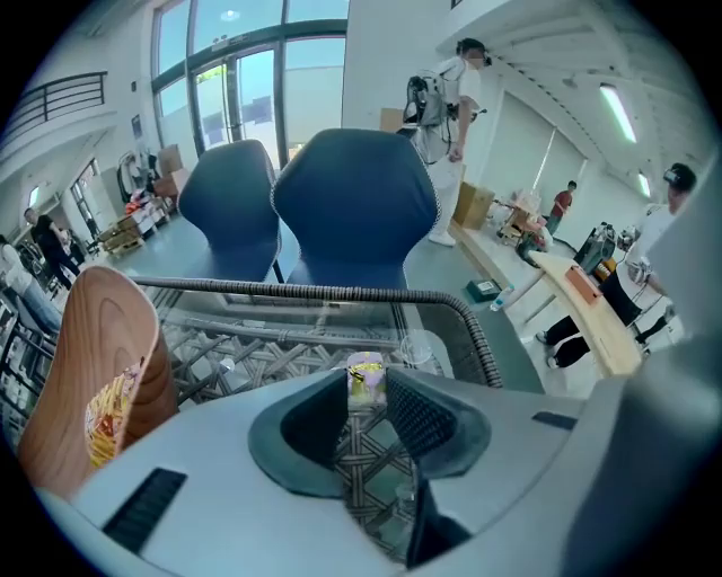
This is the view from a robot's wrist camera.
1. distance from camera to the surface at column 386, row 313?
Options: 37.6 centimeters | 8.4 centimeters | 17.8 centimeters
17.8 centimeters
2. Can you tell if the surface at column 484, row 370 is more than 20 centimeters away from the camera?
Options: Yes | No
No
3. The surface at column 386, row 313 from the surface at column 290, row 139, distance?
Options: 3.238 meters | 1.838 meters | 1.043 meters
3.238 meters
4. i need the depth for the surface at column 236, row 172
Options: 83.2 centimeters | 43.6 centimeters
43.6 centimeters
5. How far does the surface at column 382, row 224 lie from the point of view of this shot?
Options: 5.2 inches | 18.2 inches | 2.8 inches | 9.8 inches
18.2 inches
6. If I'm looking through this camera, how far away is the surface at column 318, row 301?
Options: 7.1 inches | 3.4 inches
7.1 inches
